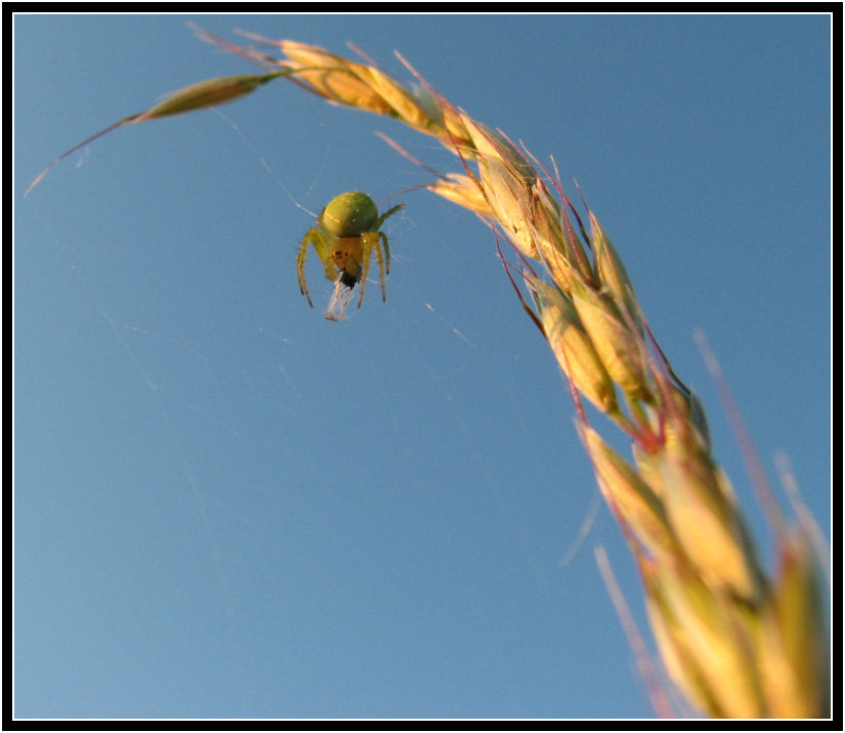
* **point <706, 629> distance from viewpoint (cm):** 4.4
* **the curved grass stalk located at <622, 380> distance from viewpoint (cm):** 5.2
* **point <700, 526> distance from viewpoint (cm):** 4.4
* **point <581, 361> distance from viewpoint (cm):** 5.3
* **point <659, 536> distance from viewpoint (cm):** 4.7
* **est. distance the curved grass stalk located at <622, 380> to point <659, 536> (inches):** 0.4
